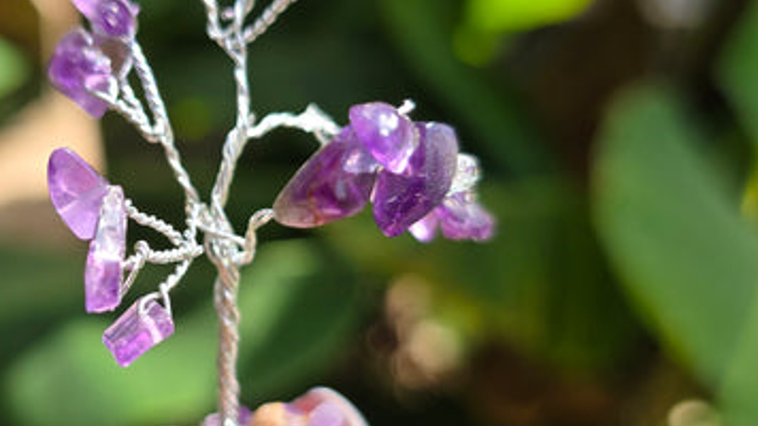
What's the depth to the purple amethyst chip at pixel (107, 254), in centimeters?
21.2
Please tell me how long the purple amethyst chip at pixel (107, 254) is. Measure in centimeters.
1.4
